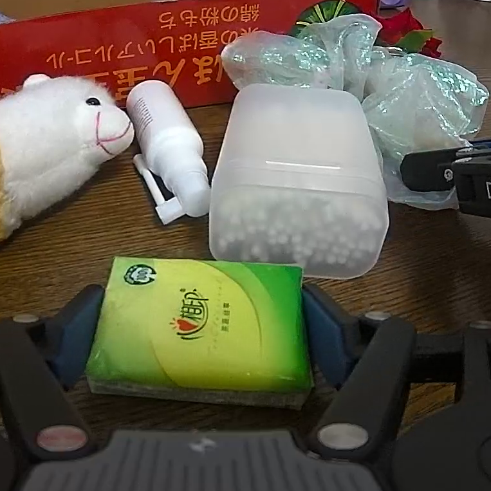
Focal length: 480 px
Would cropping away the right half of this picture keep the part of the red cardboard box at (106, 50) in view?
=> yes
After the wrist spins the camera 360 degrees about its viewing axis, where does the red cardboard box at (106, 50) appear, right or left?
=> left
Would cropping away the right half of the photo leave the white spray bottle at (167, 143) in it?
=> yes
